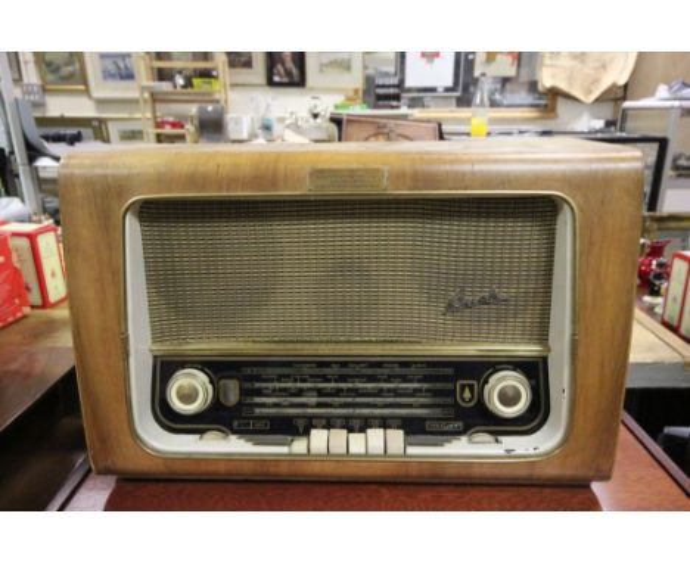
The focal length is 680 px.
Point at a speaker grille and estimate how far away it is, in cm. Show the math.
Pixel: (350, 270)
Edges: (146, 270), (550, 270)
Span in the image = 550 - 146 = 404 px
Actual span: about 41.4 cm
Distance = focal length * actual span / span in the image = 680 * 41.4 / 404 = 69.7 cm
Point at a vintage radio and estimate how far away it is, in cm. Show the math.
Pixel: (353, 307)
Edges: (74, 311), (631, 307)
Span in the image = sqrt((631 - 74)^2 + (311 - 307)^2) = 557 px
Actual span: about 57.1 cm
Distance = focal length * actual span / span in the image = 680 * 57.1 / 557 = 69.7 cm
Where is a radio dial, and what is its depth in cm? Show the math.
Pixel: (189, 391)
Edges: (176, 410), (202, 372)
Span in the image = sqrt((202 - 176)^2 + (410 - 372)^2) = 46 px
Actual span: about 4.9 cm
Distance = focal length * actual span / span in the image = 680 * 4.9 / 46 = 72.4 cm
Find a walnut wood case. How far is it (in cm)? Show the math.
Pixel: (369, 174)
Edges: (68, 280), (634, 280)
Span in the image = 634 - 68 = 566 px
Actual span: about 54.6 cm
Distance = focal length * actual span / span in the image = 680 * 54.6 / 566 = 65.6 cm
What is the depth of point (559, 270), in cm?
68.0
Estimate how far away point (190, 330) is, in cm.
72.6
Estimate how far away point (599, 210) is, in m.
0.645
